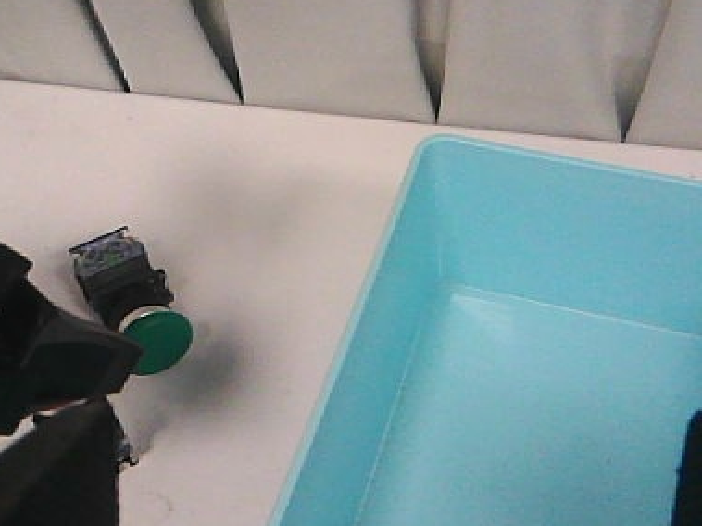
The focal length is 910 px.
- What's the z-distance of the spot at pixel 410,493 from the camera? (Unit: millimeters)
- About 415 millimeters.
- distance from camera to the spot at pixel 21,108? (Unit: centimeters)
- About 60.4 centimeters.
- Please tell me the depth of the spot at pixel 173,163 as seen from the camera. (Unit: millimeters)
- About 566 millimeters.
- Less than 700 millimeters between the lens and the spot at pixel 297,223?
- Yes.
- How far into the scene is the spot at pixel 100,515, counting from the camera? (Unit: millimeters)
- About 112 millimeters.
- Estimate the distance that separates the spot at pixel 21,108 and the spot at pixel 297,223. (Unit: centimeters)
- About 21.0 centimeters.
